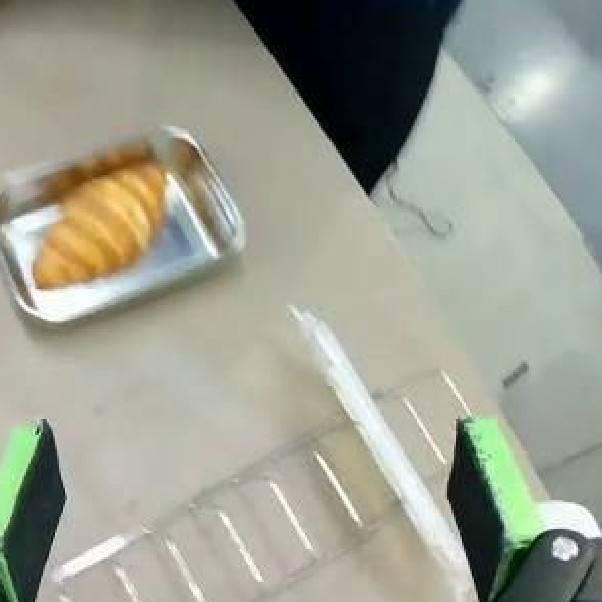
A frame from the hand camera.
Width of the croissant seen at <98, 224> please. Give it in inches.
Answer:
roughly 2.9 in
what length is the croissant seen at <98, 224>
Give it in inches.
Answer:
Roughly 4.4 in.
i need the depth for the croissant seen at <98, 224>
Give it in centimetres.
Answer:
I'd estimate 57.4 cm.
